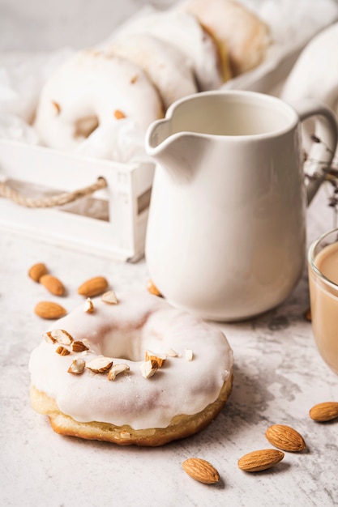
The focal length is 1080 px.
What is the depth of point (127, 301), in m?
0.541
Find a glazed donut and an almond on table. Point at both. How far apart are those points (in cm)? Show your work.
Glazed donut: at (141, 373), depth ≈ 49.0 cm
Almond on table: at (260, 460), depth ≈ 47.7 cm
Difference in the image plane ≈ 6.5 cm
Depth difference = 49.0 - 47.7 = 1.3 cm
Straight-line distance = √(difference in the image plane² + depth difference²) = √(6.5² + 1.3²) = 6.6 cm
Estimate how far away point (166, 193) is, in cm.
54.2
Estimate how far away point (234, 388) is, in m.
0.530
